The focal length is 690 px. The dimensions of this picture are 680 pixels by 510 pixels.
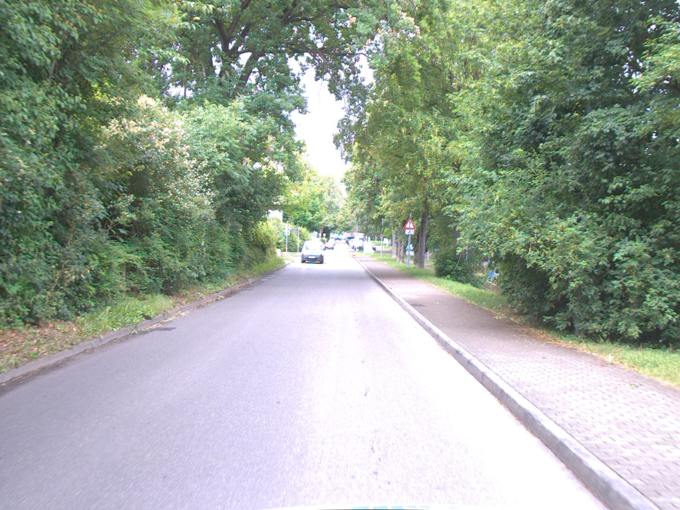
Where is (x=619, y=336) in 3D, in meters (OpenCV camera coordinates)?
(4.70, 1.31, 11.33)

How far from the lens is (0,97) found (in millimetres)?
7541

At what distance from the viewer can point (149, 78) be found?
38.0ft

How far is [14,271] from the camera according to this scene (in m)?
9.82

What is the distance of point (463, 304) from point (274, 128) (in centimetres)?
847

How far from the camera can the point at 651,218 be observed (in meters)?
11.2

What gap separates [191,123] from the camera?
17922 millimetres

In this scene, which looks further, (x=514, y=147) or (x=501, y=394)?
(x=514, y=147)

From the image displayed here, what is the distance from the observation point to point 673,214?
1023 cm

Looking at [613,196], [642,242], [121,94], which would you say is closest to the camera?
[642,242]

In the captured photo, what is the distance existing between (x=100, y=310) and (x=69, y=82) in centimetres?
401

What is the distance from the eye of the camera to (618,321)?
425 inches

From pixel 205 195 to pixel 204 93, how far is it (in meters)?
4.63

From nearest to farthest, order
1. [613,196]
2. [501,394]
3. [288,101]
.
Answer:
1. [501,394]
2. [613,196]
3. [288,101]

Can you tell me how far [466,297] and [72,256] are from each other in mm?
12633

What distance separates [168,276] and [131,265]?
1808mm

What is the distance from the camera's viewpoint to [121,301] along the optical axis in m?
14.6

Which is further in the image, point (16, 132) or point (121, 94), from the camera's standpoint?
point (121, 94)

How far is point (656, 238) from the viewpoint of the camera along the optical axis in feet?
34.0

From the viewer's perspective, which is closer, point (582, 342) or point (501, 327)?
point (582, 342)

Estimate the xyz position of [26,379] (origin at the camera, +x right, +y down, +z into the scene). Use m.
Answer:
(-3.67, 1.39, 8.22)

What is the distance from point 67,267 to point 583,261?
8161 mm

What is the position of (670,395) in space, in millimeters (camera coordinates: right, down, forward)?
(3393, 1377, 6921)
